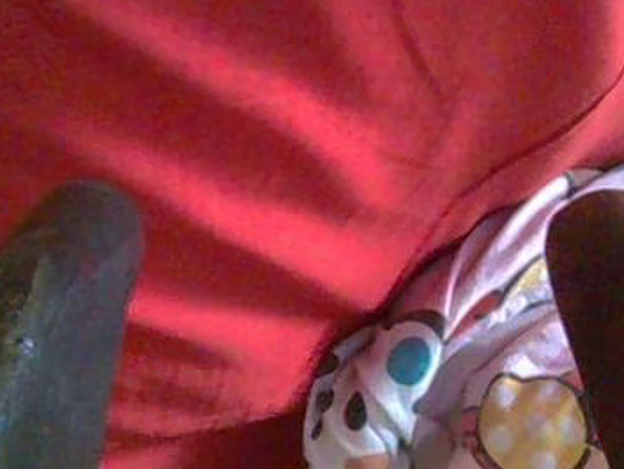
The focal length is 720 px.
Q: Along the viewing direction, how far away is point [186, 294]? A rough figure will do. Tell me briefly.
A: The distance between the lens and point [186, 294] is 0.26 meters.
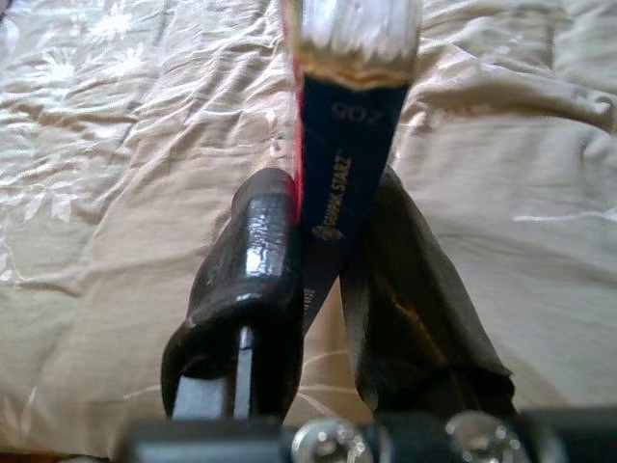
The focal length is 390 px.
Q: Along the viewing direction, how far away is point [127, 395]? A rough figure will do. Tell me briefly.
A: The distance between the lens and point [127, 395] is 0.30 meters.
